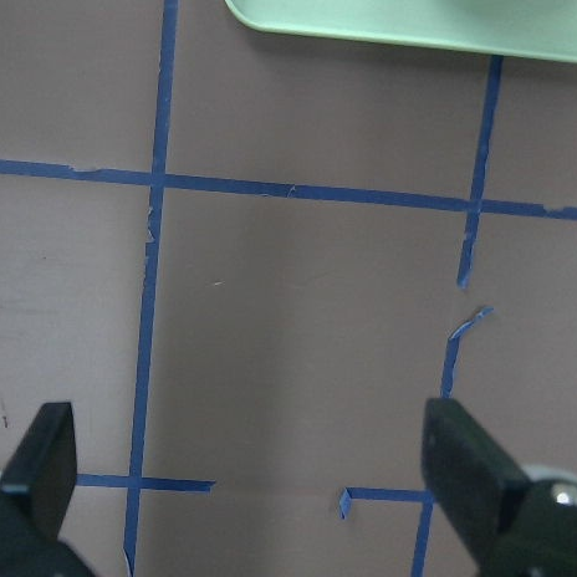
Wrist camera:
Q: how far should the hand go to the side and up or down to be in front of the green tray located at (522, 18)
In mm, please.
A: Right: 211 millimeters, up: 168 millimeters.
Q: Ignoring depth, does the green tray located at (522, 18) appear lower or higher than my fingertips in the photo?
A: Higher.
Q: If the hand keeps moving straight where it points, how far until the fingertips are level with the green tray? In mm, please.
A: 304 millimeters.
